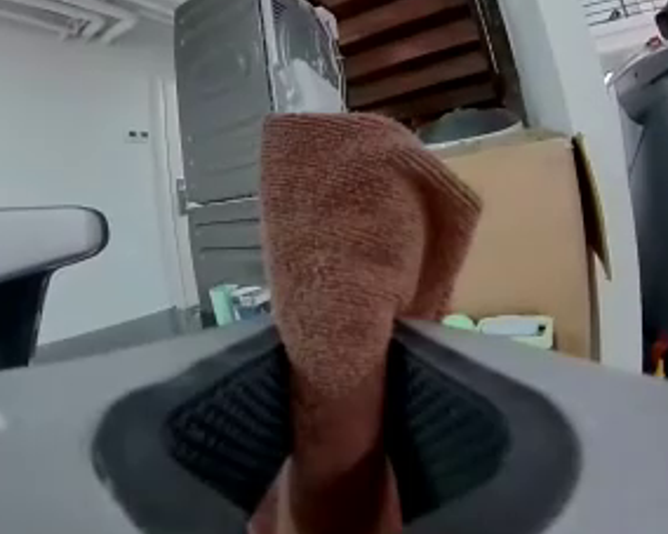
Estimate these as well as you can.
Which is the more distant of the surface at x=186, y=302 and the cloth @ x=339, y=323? From the camera's viewpoint, the farther of the surface at x=186, y=302 and the cloth @ x=339, y=323 is the surface at x=186, y=302.
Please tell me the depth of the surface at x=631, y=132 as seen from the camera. The surface at x=631, y=132 has a depth from the camera of 77.3 cm.
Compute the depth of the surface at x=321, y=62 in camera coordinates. The distance between the lens and the surface at x=321, y=62 is 123.9 cm.
